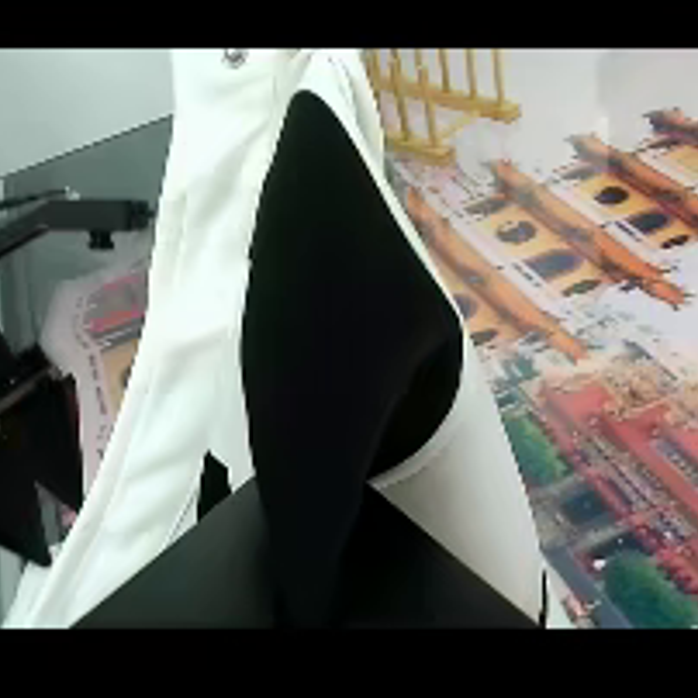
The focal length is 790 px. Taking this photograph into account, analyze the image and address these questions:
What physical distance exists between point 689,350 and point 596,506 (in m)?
0.152

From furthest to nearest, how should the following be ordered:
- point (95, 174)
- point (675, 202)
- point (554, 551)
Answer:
point (95, 174) > point (675, 202) > point (554, 551)

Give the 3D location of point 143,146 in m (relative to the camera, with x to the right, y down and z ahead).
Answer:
(-0.272, -0.267, 1.044)

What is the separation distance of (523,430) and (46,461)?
1.036ft

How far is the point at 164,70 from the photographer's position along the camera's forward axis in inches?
43.74

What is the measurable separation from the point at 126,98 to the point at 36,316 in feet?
1.569

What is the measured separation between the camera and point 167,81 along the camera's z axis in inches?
44.05

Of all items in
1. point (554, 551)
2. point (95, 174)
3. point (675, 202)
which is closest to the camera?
point (554, 551)

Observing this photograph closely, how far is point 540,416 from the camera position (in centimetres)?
52.8

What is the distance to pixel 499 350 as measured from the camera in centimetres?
58.7

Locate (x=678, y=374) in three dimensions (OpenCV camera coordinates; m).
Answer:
(0.217, 0.017, 0.536)

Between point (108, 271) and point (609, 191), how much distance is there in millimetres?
483

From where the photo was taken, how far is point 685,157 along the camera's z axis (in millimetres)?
746

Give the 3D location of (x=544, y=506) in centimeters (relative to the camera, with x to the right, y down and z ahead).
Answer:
(11.5, 9.3, 47.1)

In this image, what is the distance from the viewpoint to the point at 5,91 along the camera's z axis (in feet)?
3.454

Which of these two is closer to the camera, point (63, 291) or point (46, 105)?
point (63, 291)

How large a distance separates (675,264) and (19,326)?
58.2 centimetres

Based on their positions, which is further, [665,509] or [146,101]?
[146,101]

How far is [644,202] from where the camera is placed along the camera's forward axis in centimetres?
70.4

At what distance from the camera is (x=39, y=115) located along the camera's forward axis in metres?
1.084

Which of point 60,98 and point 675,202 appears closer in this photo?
point 675,202

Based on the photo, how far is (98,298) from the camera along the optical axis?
0.757m

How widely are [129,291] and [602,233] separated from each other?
0.430 meters
